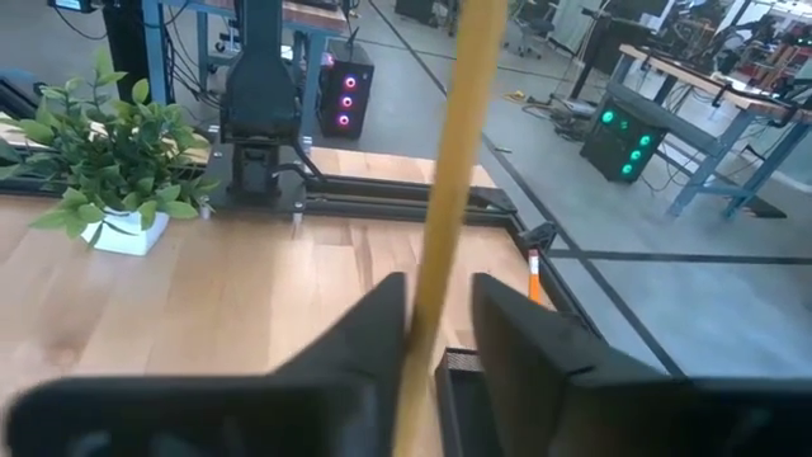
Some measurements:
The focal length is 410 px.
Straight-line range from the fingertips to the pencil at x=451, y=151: 5 centimetres.
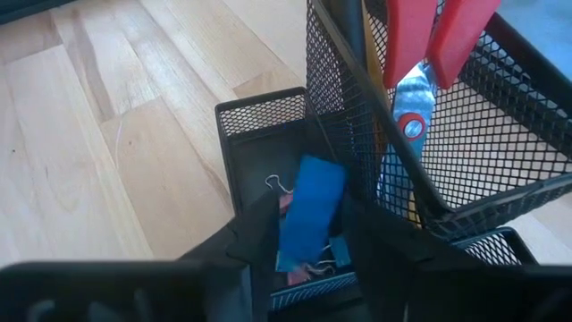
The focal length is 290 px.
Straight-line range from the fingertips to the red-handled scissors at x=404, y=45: 7 centimetres.
